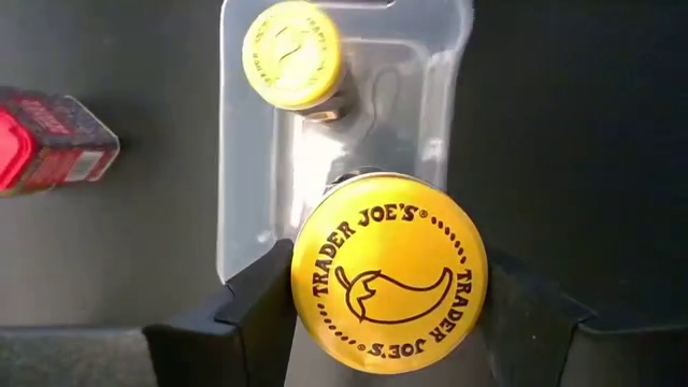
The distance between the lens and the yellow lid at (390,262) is 0.080 meters.
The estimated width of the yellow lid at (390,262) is 0.046 meters.
